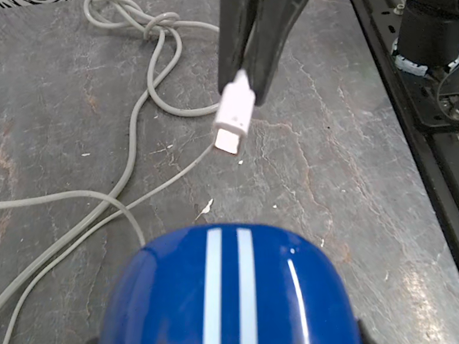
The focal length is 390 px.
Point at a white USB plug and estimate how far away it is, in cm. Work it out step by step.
Pixel: (238, 97)
Edges: (224, 151), (245, 72)
Size in the image = √((245 - 224)² + (151 - 72)²) = 82 px
Physical size ≈ 2.6 cm
Distance from the camera = focal length × physical size / size in the image = 390 × 2.6 / 82 = 12.4 cm
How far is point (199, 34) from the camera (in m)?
0.53
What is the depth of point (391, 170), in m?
0.35
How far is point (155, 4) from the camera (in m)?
0.61
